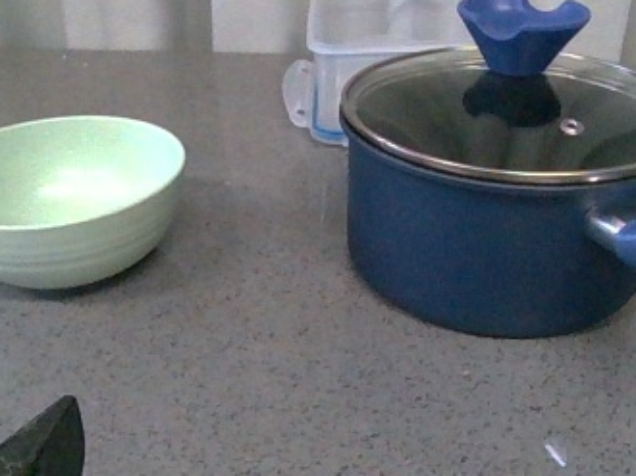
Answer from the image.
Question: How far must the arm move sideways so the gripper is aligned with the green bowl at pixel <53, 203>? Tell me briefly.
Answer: Maybe 16.6 cm left.

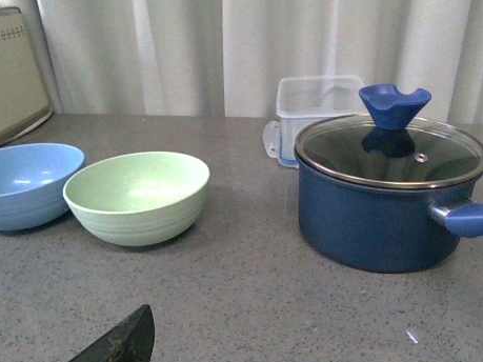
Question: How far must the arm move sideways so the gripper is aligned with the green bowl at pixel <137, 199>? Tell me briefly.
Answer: Maybe 16.6 cm left.

